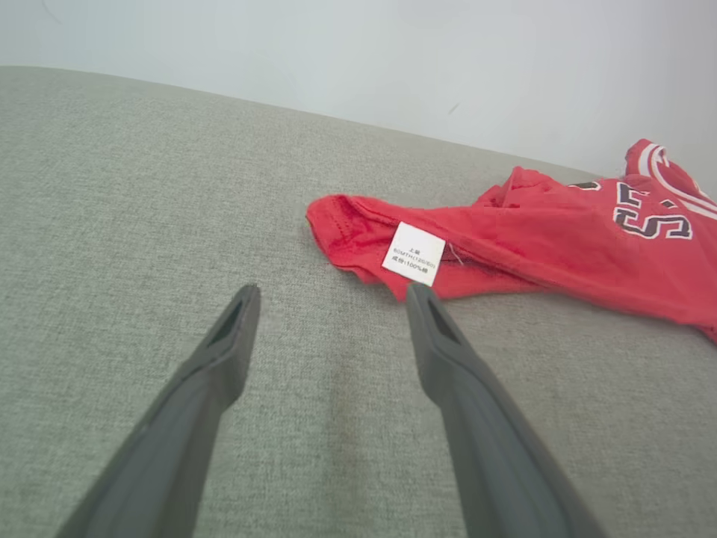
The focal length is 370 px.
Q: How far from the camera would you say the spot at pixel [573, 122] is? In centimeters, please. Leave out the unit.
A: 62.2
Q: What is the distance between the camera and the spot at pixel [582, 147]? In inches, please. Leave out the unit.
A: 25.6
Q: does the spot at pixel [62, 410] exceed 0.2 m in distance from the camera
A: No
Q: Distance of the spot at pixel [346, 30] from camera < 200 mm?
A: No
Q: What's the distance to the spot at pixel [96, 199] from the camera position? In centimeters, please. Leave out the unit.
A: 19.1
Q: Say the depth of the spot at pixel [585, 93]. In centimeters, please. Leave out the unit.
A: 59.6
